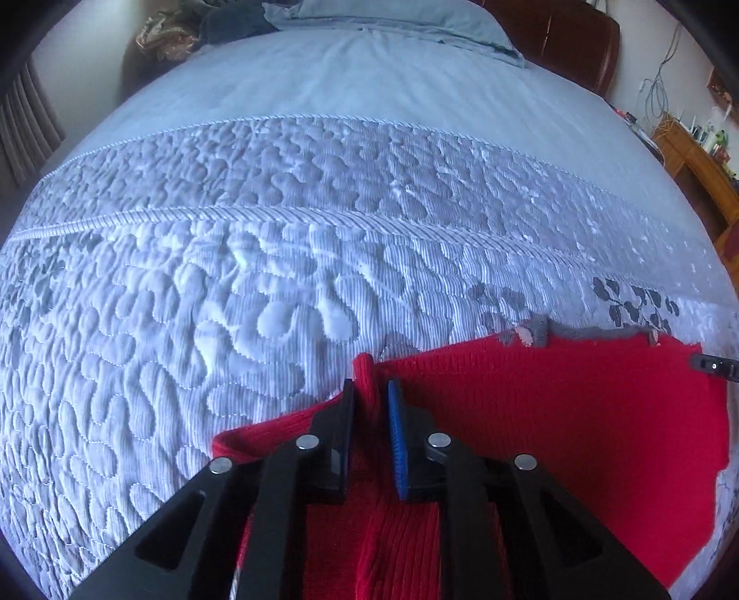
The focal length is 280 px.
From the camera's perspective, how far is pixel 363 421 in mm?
113

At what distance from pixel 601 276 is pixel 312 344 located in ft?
0.832

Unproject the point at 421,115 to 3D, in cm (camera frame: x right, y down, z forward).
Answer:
(6.3, -23.6, 27.2)

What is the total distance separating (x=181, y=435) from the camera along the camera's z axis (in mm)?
104

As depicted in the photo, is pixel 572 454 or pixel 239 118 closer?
pixel 572 454

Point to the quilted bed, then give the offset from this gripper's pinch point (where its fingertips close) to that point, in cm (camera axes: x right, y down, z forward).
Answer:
(276,258), offset (-5.3, -6.7, 2.6)

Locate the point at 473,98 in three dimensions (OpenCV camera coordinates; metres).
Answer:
(0.169, -0.348, 0.334)

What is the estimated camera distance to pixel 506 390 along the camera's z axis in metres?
0.130

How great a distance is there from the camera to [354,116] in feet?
0.826

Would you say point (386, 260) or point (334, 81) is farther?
point (334, 81)

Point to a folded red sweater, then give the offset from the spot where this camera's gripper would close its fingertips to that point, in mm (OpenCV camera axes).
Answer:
[554, 415], offset (104, 22, -6)

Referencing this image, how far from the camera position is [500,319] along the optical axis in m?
0.161

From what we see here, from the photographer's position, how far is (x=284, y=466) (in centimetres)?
6.4

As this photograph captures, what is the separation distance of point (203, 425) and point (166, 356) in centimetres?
4.2

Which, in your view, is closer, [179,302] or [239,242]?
[179,302]

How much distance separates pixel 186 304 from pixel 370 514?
0.140 metres

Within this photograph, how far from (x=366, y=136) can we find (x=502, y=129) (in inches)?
8.19

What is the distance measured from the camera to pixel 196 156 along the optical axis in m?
0.198

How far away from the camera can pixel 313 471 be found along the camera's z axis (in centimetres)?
6.8
